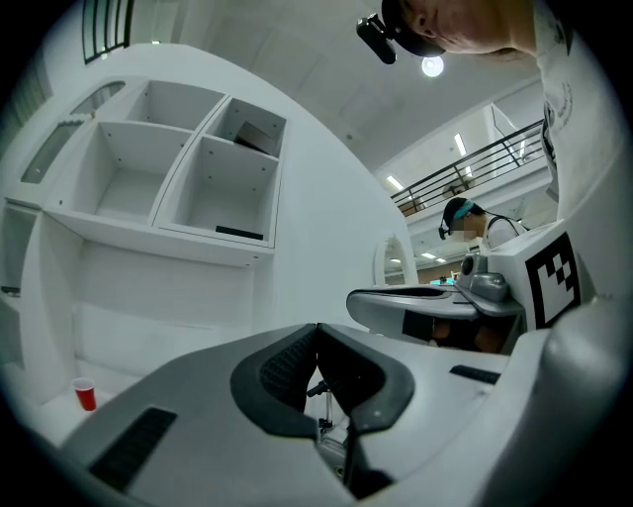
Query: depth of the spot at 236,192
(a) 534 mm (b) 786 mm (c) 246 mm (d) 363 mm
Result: a
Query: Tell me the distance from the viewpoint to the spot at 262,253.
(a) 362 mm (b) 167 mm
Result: a
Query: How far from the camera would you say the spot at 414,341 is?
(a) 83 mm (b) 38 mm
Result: a
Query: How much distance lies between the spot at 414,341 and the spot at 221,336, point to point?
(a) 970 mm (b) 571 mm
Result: b
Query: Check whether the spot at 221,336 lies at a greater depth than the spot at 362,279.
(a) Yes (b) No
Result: b
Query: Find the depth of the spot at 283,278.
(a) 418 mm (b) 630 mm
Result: b
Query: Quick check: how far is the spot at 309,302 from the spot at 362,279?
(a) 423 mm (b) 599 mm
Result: a
